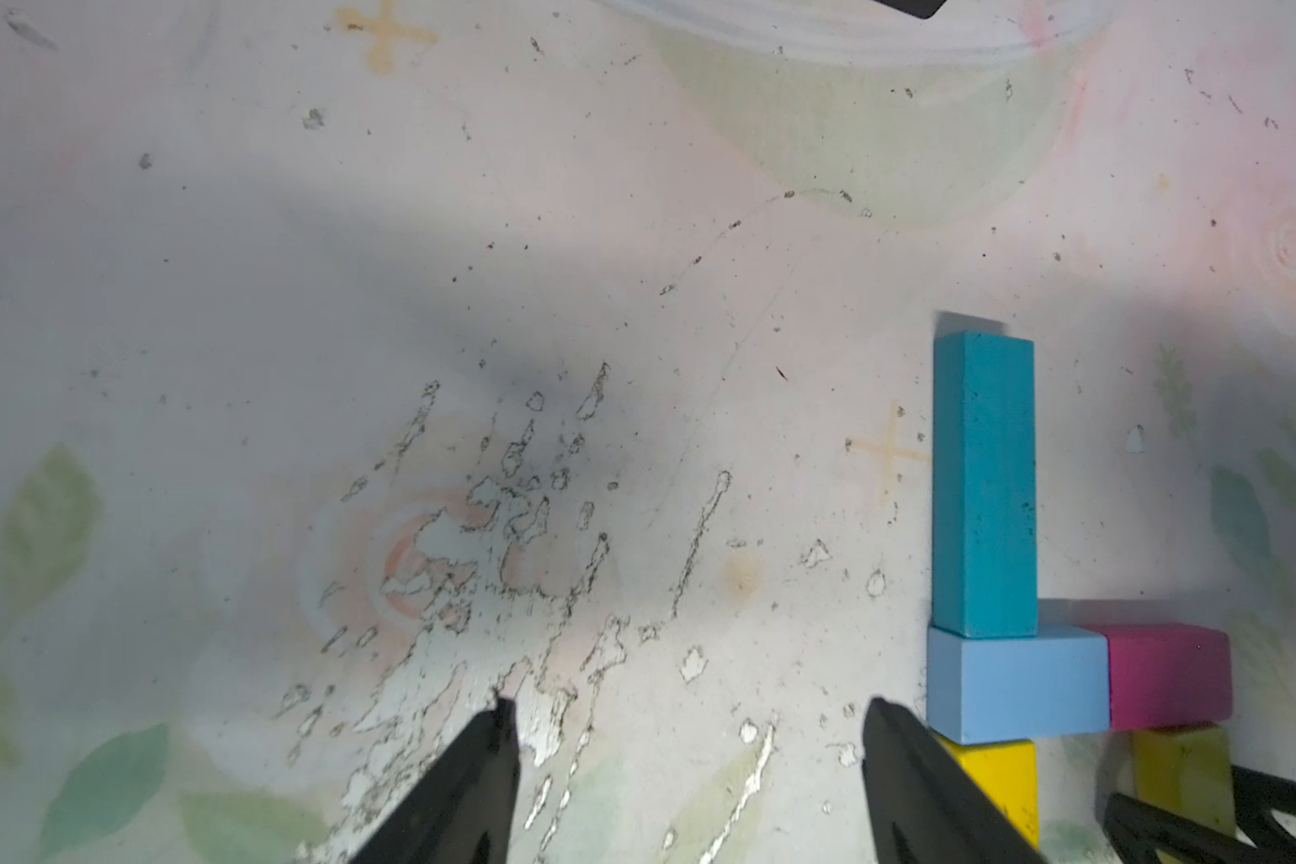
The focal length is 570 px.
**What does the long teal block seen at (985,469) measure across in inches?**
1.2

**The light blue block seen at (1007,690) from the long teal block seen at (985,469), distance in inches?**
2.4

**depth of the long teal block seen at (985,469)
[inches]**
6.9

